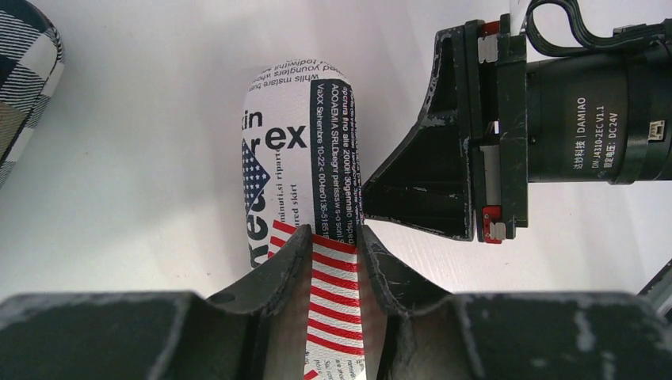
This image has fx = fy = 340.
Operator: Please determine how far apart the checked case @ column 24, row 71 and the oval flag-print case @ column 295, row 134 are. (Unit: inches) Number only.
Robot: 4.3
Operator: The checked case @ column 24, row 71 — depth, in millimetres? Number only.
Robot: 134
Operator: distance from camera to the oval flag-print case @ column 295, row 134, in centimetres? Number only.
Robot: 14.8
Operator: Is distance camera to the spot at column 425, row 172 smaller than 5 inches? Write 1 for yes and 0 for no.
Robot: 0
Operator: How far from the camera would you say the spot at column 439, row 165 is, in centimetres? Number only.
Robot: 17.4
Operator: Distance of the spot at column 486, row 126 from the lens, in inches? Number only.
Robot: 6.0
